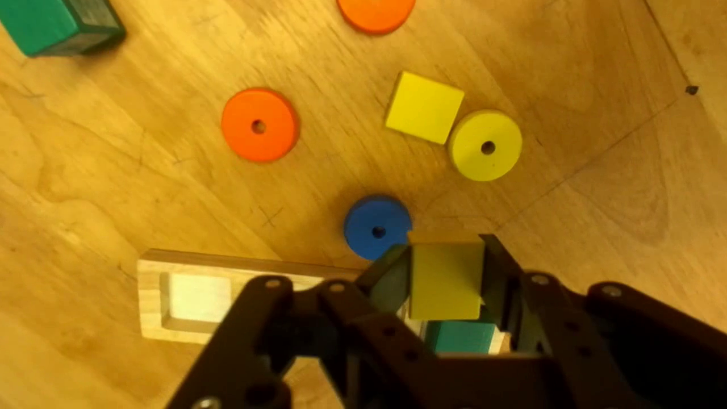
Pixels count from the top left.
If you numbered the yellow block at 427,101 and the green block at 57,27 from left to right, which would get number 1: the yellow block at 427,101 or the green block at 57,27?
the green block

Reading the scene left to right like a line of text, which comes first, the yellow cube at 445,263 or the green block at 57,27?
the green block

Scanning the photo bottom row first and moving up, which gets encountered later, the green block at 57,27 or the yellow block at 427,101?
the green block

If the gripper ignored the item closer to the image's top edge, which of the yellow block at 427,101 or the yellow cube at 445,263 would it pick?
the yellow cube

